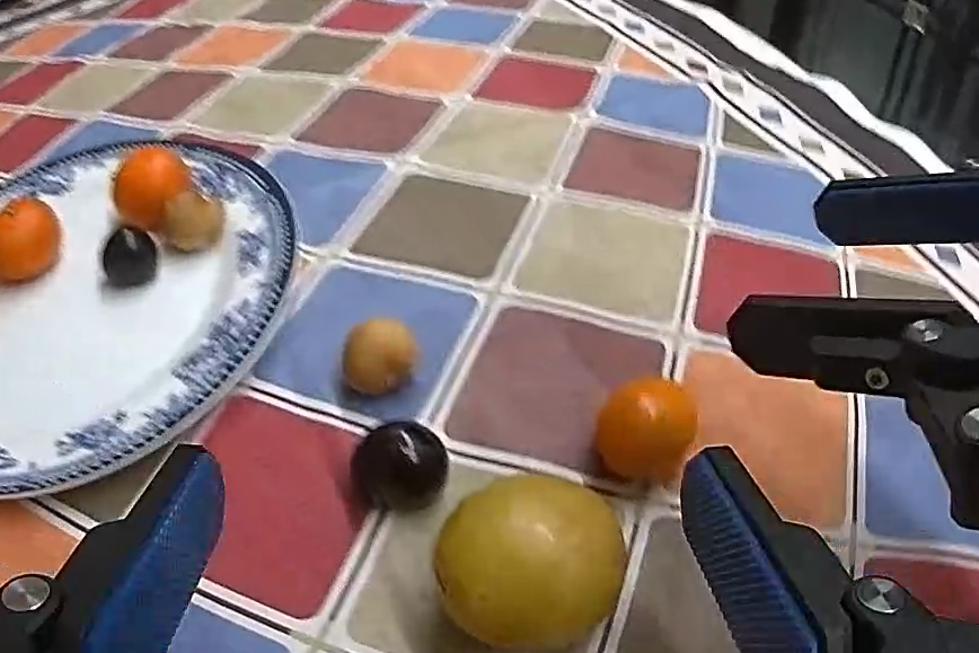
From this photo, how wide is the dark round fruit @ (x=400, y=459)? No need to be exact.
3 centimeters

What's the range from the camera to the blue-patterned plate?
[A] 39 centimeters [B] 15 centimeters [C] 24 centimeters
[C]

Which one is deeper in the image, the dark round fruit @ (x=400, y=459) or the big yellow fruit @ (x=531, y=561)?
[A] the big yellow fruit [B] the dark round fruit
[B]

